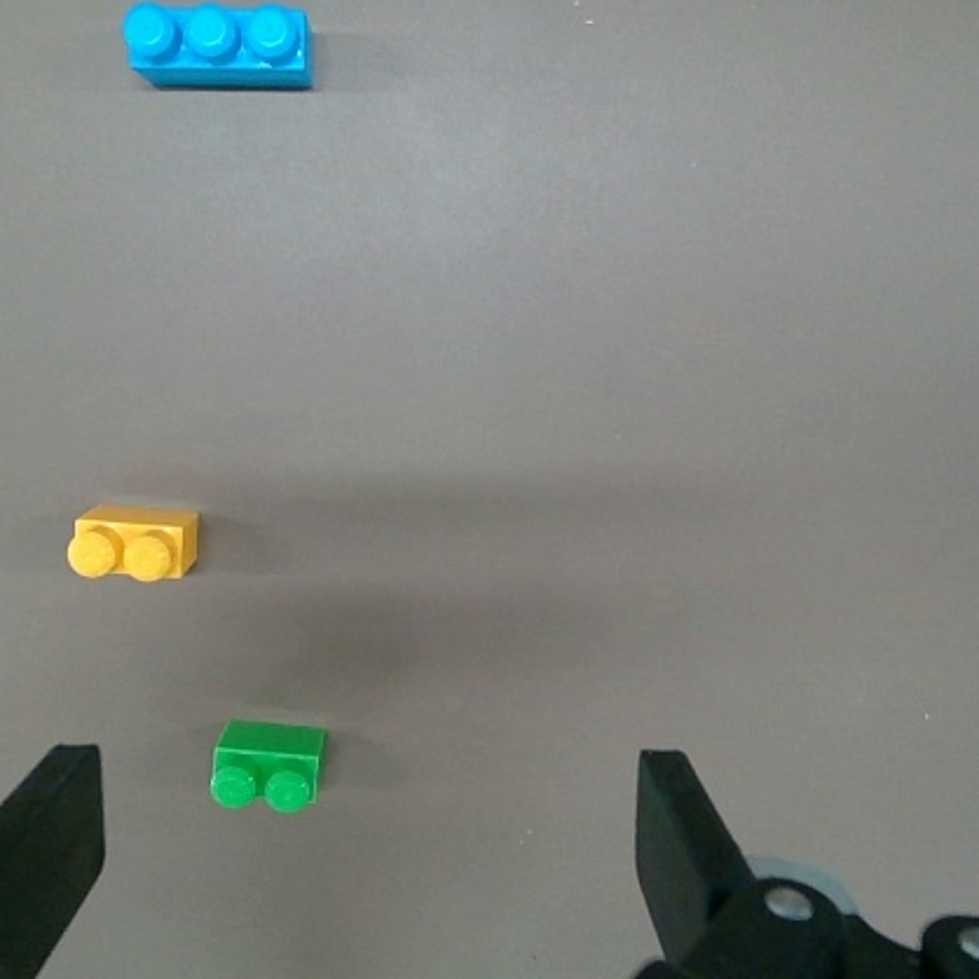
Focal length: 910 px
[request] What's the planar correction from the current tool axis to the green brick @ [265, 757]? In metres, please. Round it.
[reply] 0.09 metres left / 0.17 metres down
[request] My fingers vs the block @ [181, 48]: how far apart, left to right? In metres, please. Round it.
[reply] 0.12 metres left
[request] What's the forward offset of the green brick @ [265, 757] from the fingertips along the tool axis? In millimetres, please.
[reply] Roughly 366 millimetres
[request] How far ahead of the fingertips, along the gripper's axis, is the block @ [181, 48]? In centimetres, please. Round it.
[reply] Roughly 33 centimetres
